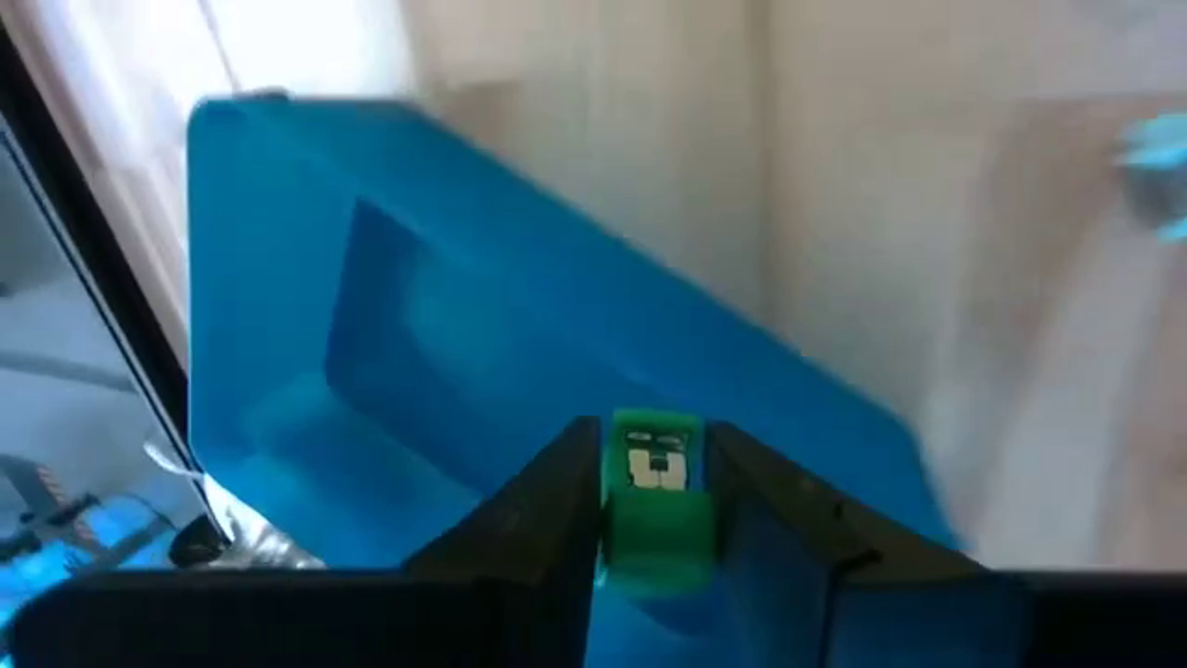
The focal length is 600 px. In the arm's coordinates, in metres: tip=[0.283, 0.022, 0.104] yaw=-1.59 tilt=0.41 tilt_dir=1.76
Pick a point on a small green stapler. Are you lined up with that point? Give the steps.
Small green stapler: at (653, 490)
Spot straight below the gripper: (654, 444)
Gap right in the image ≈ 0.005 m
Gap up in the image ≈ 0.003 m
Image right, in the arm's axes = (cos(yaw), sin(yaw)) = (cos(-1.59), sin(-1.59)) = (-0.019, -1.000)
Image up, in the arm's axes = (-sin(yaw), cos(yaw)) = (1.000, -0.019)
Move = gap right × image right + gap up × image up = 0.005 × (-0.019, -1.000) + 0.003 × (1.000, -0.019) = (0.003, -0.005) m
Target = tip + move = (0.283, 0.022) + (0.003, -0.005) = (0.286, 0.017) m
Distance to move = √(0.003² + (-0.005)²) = 0.006 m
Lined up (within 0.02 m)? 0.006 < 0.02, so yes
